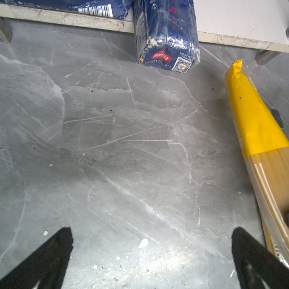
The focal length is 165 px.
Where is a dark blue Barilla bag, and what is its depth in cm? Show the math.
Location: (165, 37)
Opposite edges: (135, 35), (197, 32)
Size in pixels = sqrt((197 - 135)**2 + (35 - 32)**2) = 62 px
Physical size ~ 6.7 cm
Distance = focal length * physical size / size in pixels = 165 * 6.7 / 62 = 17.8 cm
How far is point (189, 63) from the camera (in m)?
0.19
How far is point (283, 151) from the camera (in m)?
0.20
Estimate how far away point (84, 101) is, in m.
0.23
